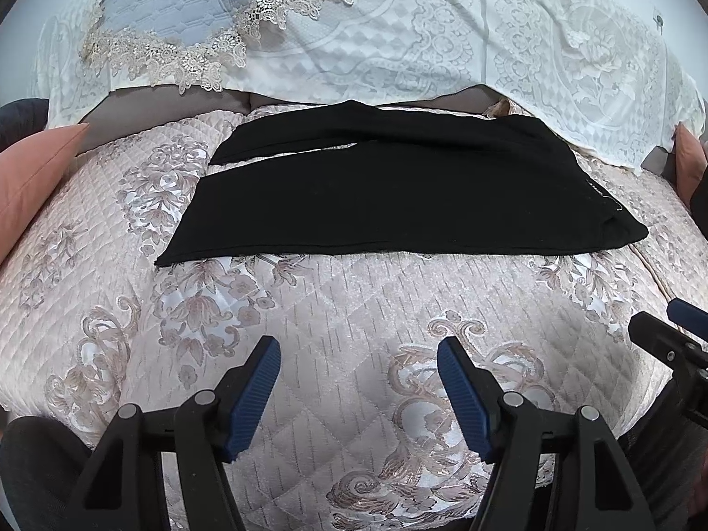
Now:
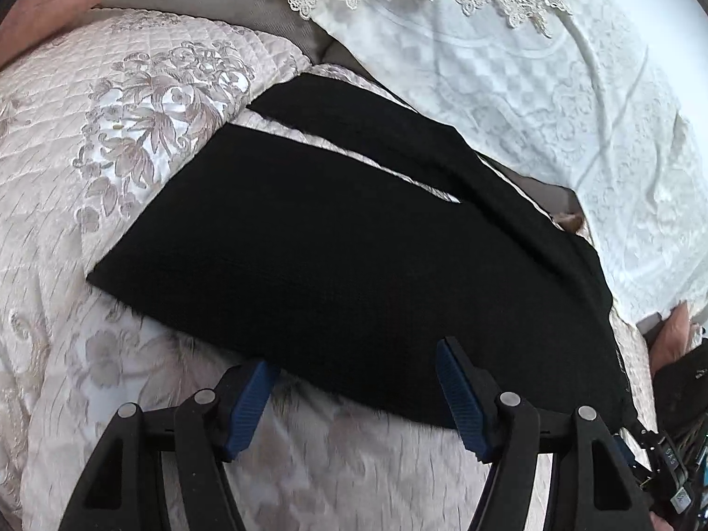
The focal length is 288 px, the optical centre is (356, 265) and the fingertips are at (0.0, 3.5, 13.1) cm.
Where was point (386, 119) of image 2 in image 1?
[299, 122]
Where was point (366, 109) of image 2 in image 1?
[284, 124]
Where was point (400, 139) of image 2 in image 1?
[309, 130]
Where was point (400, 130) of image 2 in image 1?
[309, 124]
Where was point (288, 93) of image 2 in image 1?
[230, 143]
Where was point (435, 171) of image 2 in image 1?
[340, 136]
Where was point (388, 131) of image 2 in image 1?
[300, 130]
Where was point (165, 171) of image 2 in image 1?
[179, 215]
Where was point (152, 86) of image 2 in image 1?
[150, 181]
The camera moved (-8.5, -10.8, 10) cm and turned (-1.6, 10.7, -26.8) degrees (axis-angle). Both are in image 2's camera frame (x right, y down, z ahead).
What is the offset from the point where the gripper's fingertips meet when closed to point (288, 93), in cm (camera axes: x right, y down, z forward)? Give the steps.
In image 1: (230, 143)
Lens distortion: too large to triangulate
Depth ≈ 24.2 cm
Right of the camera ≈ -6.7 cm
Down from the camera ≈ -17.0 cm
From the fingertips = (right, down, depth) − fingertips = (-6.7, -17.0, 24.2) − (0.0, 3.5, 13.1) = (-6.7, -20.5, 11.1) cm
Between the fingers? no
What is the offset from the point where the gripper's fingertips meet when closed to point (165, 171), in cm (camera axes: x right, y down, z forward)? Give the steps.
In image 1: (179, 215)
Lens distortion: too large to triangulate
Depth ≈ 15.3 cm
Right of the camera ≈ -12.7 cm
Down from the camera ≈ -6.2 cm
From the fingertips = (right, down, depth) − fingertips = (-12.7, -6.2, 15.3) − (0.0, 3.5, 13.1) = (-12.7, -9.7, 2.2) cm
Between the fingers? no
